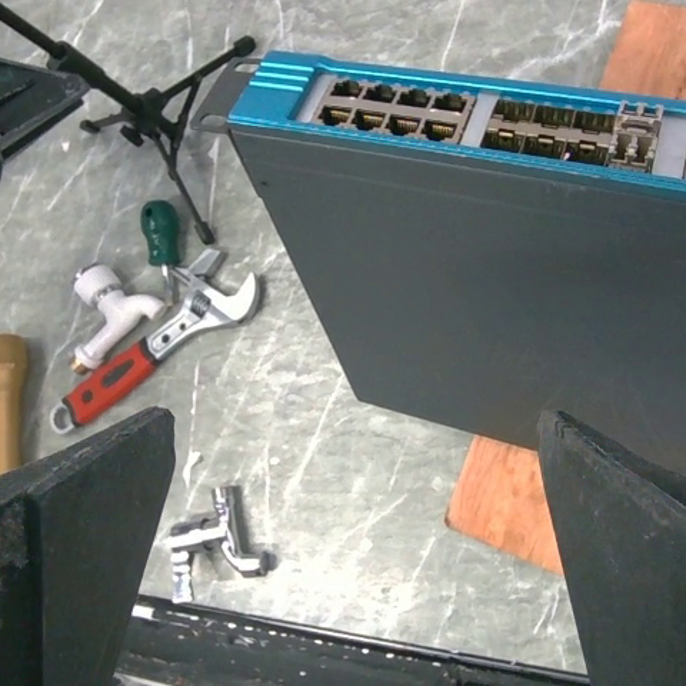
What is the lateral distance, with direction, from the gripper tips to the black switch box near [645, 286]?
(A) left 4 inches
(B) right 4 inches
B
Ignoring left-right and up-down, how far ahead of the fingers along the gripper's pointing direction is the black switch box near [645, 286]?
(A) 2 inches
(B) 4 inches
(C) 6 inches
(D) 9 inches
B
